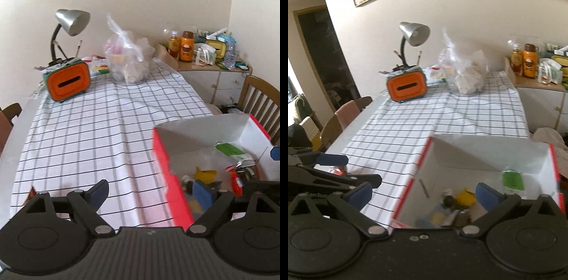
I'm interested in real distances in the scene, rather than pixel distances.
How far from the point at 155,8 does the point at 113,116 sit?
0.809 metres

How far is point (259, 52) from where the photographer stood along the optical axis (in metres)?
0.723

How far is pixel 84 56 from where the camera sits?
2.955 ft

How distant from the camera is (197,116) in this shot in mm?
529

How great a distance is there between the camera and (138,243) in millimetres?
51

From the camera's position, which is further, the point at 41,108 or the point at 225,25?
the point at 225,25

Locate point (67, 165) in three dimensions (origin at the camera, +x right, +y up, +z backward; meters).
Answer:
(-0.198, -0.066, -0.403)

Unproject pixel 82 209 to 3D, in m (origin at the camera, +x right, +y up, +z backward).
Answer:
(-0.030, -0.035, -0.074)

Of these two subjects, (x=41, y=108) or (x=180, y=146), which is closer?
(x=180, y=146)

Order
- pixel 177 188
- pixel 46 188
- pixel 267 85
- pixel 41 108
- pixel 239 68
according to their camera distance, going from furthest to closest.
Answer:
1. pixel 239 68
2. pixel 267 85
3. pixel 41 108
4. pixel 46 188
5. pixel 177 188

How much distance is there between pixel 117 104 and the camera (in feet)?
1.921

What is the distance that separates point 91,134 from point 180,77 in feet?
1.721

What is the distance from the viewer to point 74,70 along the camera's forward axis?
0.569 meters

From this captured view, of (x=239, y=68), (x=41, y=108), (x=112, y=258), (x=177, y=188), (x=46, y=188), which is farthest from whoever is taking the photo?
(x=239, y=68)

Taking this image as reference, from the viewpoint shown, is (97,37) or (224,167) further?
(97,37)

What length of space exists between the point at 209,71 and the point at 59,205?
3.159 feet

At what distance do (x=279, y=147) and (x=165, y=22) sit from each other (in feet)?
3.430

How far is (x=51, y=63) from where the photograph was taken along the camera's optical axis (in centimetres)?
57.0

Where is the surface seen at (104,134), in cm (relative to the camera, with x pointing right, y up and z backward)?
(-10.6, 1.6, -47.8)

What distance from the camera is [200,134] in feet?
1.257

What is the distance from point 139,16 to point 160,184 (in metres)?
0.980

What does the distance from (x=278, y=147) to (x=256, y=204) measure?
0.507 feet

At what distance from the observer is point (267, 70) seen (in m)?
0.711
